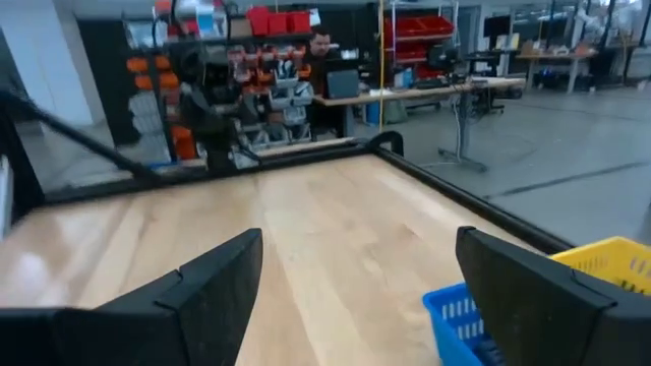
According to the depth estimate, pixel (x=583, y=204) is 7 feet from the camera.
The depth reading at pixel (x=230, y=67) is 2 feet.
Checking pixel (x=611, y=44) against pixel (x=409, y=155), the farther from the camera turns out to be pixel (x=611, y=44).
